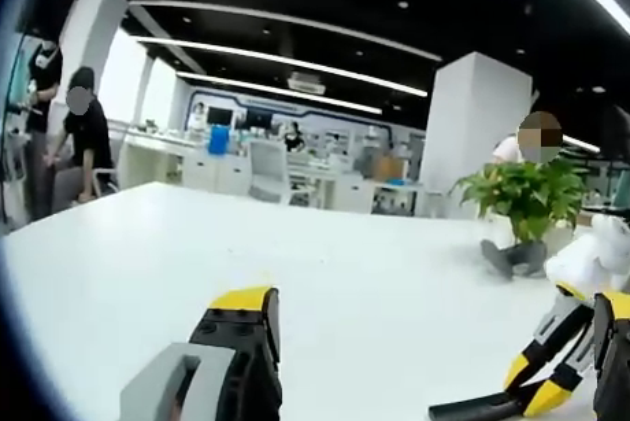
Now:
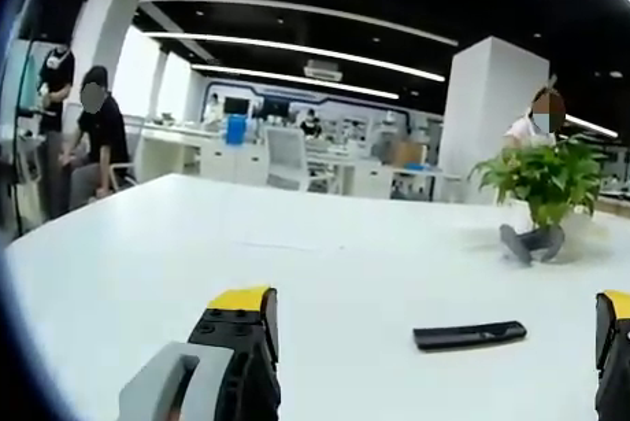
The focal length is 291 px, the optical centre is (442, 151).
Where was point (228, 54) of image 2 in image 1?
[213, 63]
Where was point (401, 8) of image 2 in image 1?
[386, 22]
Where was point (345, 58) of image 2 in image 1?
[329, 71]
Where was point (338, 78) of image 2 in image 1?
[322, 92]
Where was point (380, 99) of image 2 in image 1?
[362, 113]
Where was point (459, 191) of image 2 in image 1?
[440, 206]
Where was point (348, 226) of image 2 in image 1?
[329, 241]
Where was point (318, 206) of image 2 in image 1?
[302, 218]
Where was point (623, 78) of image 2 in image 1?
[606, 93]
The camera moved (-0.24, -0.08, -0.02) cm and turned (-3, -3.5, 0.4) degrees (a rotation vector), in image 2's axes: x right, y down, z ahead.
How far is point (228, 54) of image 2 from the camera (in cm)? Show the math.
In image 1: (213, 63)
Lens distortion: too large to triangulate
Depth: about 421.8 cm
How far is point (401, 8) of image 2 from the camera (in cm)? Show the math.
In image 1: (386, 22)
Lens distortion: too large to triangulate
Depth: about 296.8 cm
